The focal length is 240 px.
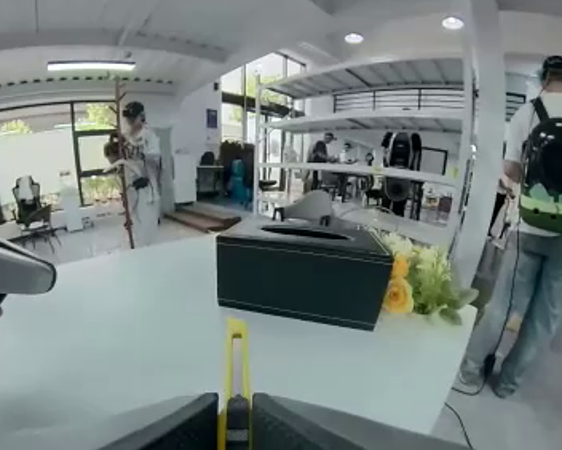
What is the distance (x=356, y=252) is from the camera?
248 mm

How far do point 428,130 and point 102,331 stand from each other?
2492 millimetres

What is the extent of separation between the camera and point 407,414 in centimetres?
14.8

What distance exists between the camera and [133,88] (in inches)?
161.85

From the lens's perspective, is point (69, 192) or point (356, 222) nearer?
point (356, 222)

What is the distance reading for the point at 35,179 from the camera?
331.4 cm

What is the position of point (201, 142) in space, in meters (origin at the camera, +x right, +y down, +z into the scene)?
(-1.675, -1.865, 5.191)

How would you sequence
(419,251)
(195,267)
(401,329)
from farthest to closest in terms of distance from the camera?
(195,267), (419,251), (401,329)

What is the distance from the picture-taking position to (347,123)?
220.5cm

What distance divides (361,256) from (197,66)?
4.856m

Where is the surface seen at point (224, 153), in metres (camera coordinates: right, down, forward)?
(-1.241, -1.645, 5.459)

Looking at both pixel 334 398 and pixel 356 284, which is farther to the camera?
pixel 356 284

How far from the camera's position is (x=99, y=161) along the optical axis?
4.184 meters

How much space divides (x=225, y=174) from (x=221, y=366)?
224.29 inches

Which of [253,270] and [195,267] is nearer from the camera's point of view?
[253,270]

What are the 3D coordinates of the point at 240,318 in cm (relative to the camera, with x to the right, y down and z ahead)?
(-4.6, 10.7, 26.2)

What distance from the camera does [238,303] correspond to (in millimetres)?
279

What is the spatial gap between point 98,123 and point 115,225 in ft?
7.274

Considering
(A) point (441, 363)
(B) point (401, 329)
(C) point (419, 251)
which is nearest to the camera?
(A) point (441, 363)

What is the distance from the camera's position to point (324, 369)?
194mm

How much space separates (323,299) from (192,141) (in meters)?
5.511

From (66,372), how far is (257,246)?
0.236 meters

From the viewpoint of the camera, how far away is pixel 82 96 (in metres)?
3.654
